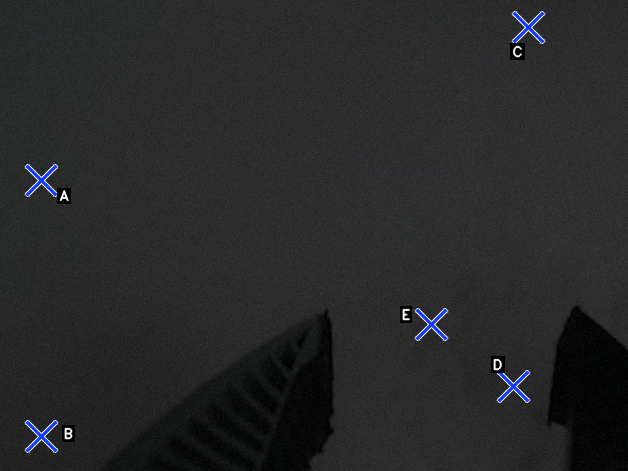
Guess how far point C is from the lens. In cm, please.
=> 33.0 cm
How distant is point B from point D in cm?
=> 15.2 cm
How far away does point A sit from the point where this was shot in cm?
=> 32.2 cm
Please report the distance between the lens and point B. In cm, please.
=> 25.6 cm
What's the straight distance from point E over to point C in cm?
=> 15.5 cm
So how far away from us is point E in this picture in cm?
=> 25.5 cm
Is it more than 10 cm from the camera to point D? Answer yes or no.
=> yes
